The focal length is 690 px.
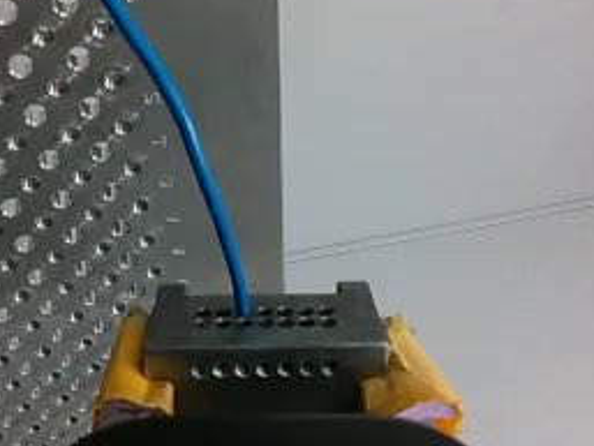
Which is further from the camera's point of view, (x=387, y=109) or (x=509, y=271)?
(x=509, y=271)

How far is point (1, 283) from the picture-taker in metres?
0.30

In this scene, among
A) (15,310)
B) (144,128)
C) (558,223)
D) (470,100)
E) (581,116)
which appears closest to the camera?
(144,128)

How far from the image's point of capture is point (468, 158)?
1.22 metres

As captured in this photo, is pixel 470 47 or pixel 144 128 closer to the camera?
pixel 144 128

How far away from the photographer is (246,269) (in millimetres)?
331

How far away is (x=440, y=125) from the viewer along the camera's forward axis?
1.16 meters

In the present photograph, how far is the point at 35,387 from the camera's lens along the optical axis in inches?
13.63

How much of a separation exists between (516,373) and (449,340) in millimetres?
109

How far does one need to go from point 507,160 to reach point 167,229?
3.423ft

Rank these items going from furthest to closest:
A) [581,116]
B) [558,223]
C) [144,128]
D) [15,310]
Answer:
1. [558,223]
2. [581,116]
3. [15,310]
4. [144,128]

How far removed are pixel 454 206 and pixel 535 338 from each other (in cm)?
28.3

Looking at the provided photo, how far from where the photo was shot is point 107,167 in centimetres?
27.5

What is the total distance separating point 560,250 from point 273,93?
111.7 cm

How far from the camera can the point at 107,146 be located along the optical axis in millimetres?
269

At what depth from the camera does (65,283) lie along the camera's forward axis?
12.19 inches

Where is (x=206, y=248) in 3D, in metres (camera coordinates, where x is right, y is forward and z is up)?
(-0.041, 0.315, -0.012)

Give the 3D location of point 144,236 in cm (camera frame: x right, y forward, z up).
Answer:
(-6.7, 30.3, -0.6)

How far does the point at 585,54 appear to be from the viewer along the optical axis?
3.760 feet

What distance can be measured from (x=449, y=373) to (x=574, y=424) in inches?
7.15

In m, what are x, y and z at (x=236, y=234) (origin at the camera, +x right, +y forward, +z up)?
(-0.027, 0.315, -0.005)

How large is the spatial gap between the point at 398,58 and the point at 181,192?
2.680 feet

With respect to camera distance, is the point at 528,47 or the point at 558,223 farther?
the point at 558,223
